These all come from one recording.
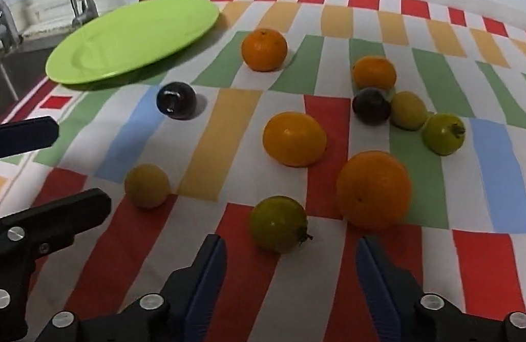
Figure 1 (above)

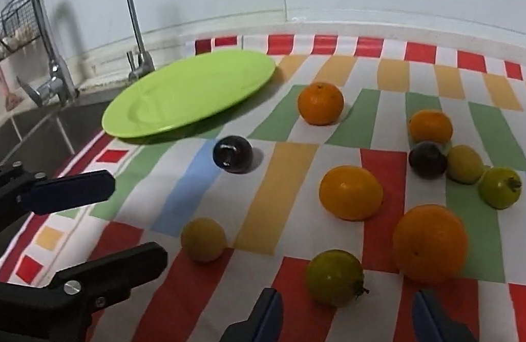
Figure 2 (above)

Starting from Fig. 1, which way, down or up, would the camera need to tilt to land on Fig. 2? up
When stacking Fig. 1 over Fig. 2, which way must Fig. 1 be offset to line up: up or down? down
